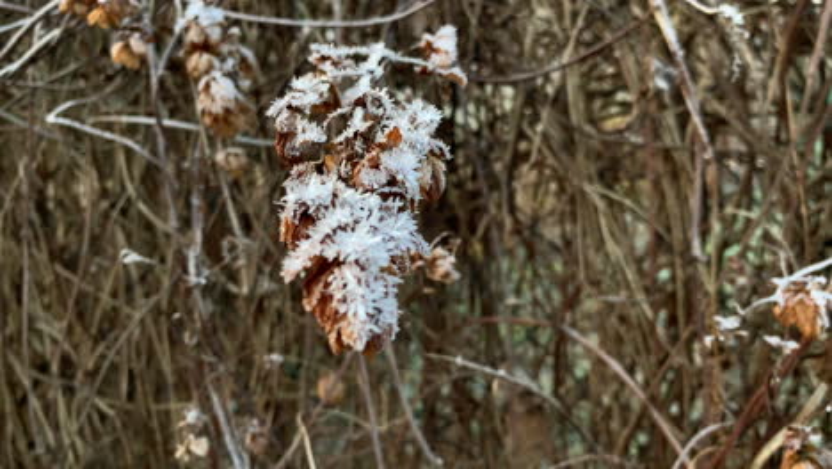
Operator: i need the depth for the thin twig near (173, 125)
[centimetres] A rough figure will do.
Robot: 62
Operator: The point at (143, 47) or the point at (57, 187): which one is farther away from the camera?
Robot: point at (57, 187)
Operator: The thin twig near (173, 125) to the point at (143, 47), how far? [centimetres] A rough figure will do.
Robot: 5
